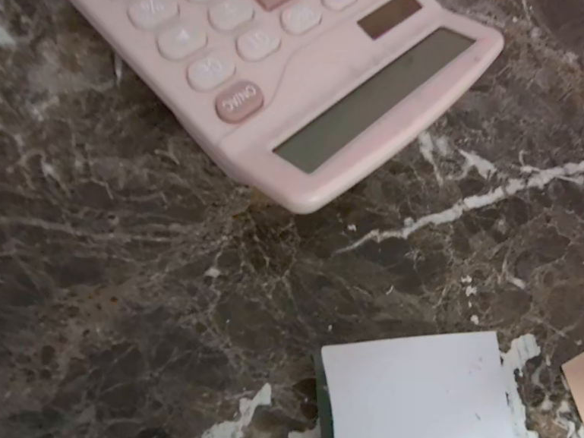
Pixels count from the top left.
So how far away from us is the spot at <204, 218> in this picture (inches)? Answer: ~8 inches
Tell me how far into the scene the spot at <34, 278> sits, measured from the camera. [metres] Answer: ~0.18 metres
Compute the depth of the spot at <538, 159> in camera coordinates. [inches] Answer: ~10 inches
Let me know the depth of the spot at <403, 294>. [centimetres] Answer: ~21 centimetres
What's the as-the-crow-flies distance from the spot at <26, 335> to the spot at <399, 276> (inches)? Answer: ~5 inches
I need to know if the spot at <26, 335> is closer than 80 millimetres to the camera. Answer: no
